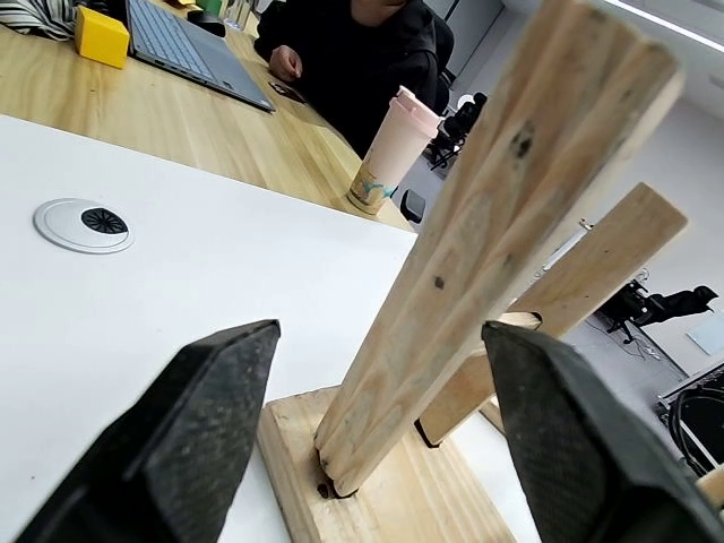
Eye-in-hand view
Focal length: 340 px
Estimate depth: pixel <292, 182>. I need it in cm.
around 52.1 centimeters
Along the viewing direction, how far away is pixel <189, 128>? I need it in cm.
around 45.8 centimeters
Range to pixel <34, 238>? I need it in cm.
around 23.2 centimeters
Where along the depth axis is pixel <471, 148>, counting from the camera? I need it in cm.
around 10.6 centimeters
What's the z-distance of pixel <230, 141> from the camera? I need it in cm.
around 49.7 centimeters
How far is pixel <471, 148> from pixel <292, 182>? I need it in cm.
around 46.0 centimeters
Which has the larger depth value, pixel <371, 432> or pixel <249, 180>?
pixel <249, 180>
